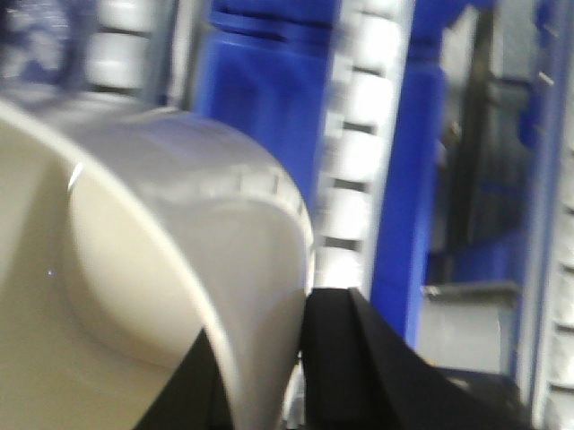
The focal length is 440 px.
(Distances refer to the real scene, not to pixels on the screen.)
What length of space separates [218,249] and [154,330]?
0.092 meters

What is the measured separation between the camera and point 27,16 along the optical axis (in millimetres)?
276

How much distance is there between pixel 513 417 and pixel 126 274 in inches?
10.11

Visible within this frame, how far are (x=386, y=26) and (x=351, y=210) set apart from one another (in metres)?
0.112

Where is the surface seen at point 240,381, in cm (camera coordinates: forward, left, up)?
(7.8, 0.8, -3.2)

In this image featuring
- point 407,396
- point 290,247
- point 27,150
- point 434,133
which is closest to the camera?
point 407,396

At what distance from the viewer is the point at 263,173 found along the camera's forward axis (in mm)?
113

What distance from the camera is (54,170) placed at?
14.6 cm

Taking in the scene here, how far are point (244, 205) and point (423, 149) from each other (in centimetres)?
65.0

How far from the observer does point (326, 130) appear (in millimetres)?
267

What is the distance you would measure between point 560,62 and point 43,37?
1.055ft

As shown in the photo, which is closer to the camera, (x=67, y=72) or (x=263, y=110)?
(x=67, y=72)

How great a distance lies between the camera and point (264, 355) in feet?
0.287

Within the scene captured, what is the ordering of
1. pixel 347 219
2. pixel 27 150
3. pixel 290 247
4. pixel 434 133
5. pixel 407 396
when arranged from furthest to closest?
pixel 434 133 → pixel 347 219 → pixel 27 150 → pixel 290 247 → pixel 407 396

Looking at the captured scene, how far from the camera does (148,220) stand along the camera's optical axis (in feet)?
0.224

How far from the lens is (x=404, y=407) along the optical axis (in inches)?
2.68

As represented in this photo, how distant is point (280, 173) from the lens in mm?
125

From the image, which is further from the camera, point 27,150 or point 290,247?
point 27,150

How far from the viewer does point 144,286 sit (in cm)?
15.2

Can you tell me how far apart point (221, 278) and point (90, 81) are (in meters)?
0.230

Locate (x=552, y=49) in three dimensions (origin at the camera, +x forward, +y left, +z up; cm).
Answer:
(28.9, -17.2, 9.8)

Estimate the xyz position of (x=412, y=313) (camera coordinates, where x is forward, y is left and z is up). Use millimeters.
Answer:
(643, -181, -163)
